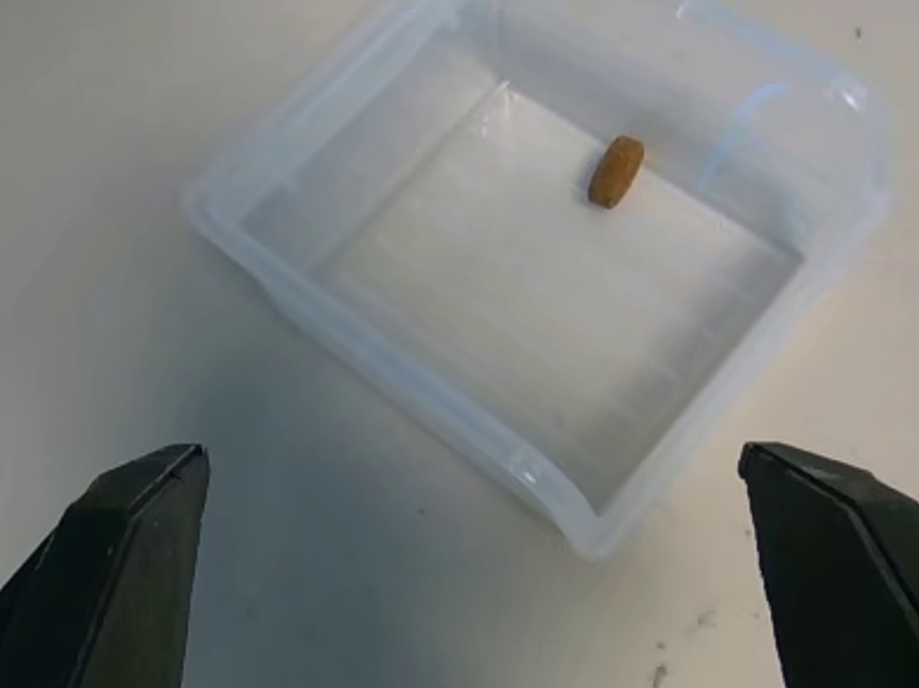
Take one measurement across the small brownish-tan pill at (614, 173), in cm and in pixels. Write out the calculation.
Real size ≈ 1.8 cm
Edges: (599, 204), (632, 137)
Size in pixels = √((632 − 599)² + (204 − 137)²) = 75 px
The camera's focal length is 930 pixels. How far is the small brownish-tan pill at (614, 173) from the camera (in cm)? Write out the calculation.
Depth = focal length × real size ÷ size in pixels = 930 × 1.8 ÷ 75 = 22.3 cm
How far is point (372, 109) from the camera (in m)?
0.234
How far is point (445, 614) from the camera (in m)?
0.202
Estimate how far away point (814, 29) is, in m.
0.248
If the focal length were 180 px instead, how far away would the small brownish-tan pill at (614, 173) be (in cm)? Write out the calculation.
Depth = focal length × real size ÷ size in pixels = 180 × 1.8 ÷ 75 = 4.3 cm
